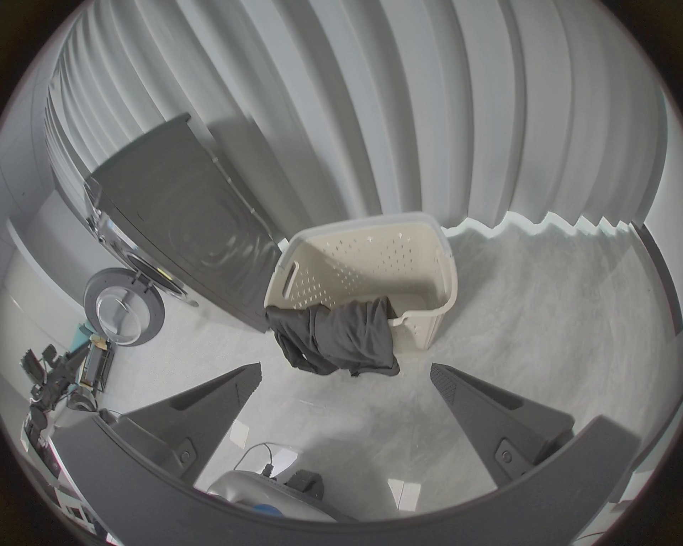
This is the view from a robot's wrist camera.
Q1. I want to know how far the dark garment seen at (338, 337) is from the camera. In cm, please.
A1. 32.0 centimetres.

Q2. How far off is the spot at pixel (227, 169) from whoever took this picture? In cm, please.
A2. 64.6 centimetres.

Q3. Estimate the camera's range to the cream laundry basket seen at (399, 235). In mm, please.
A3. 458 millimetres.

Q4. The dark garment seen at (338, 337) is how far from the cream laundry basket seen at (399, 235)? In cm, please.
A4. 29.7 centimetres.

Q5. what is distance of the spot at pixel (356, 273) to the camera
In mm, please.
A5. 617 millimetres.

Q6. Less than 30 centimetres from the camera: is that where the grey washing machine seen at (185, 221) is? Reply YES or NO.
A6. NO.

